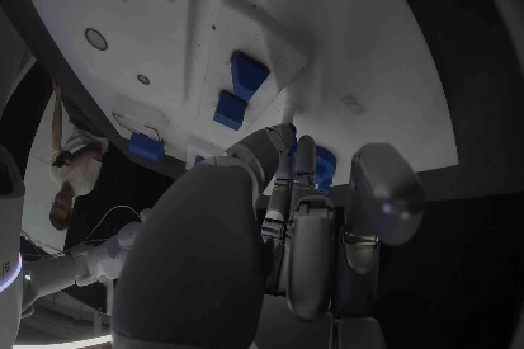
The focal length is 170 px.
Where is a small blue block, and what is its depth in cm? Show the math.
Location: (249, 74)
Opposite edges: (234, 92), (253, 60)
Apparent span = sqrt((253 - 234)**2 + (92 - 60)**2) = 37 px
Physical span ~ 2.0 cm
Depth = focal length * physical span / apparent span = 170 * 2.0 / 37 = 9.2 cm
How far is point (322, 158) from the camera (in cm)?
16.6
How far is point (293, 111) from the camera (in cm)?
13.4
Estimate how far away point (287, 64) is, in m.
0.087
